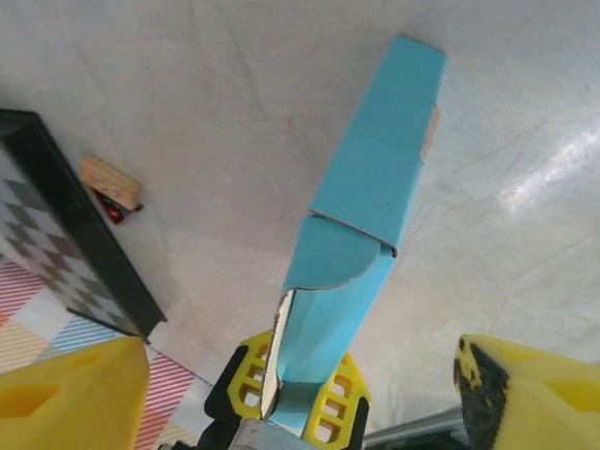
| left or right the small wooden block located at (109, 184) | left |
| TCP to the small wooden block located at (109, 184) along tool axis | 11.3 inches |
